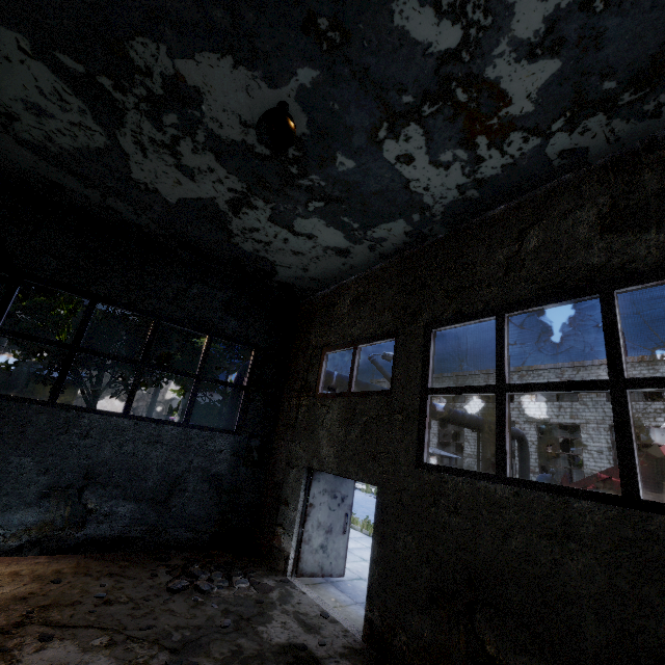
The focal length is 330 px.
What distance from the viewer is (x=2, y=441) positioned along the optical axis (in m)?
6.14

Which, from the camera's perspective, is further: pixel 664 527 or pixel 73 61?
pixel 73 61

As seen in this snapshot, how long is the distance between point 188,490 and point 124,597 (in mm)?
2609

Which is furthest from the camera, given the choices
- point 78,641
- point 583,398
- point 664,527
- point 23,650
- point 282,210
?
point 583,398

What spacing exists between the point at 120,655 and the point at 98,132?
7350mm

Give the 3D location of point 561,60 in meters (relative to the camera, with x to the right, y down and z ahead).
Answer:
(2.42, -2.87, 3.51)

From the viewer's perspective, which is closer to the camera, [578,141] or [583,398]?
[578,141]

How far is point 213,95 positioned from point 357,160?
2163 mm

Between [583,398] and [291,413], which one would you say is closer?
[291,413]

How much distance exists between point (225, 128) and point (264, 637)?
294 inches

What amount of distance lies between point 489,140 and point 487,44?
121 cm

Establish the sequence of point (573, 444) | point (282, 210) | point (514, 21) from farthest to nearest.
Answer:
point (573, 444) > point (282, 210) > point (514, 21)

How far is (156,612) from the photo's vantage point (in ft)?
16.4

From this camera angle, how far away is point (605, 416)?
2242cm

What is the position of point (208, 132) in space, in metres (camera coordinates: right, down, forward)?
(-1.89, -3.04, 5.05)

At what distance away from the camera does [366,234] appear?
22.4ft

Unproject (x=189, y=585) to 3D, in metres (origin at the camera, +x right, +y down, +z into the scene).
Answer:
(-2.56, 4.53, 5.95)

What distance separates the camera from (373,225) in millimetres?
6543

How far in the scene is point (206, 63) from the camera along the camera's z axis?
410cm

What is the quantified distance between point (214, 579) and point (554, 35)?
9.21 m

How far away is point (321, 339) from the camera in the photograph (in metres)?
8.88

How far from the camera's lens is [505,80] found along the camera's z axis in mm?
3766

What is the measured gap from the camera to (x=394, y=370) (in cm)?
641
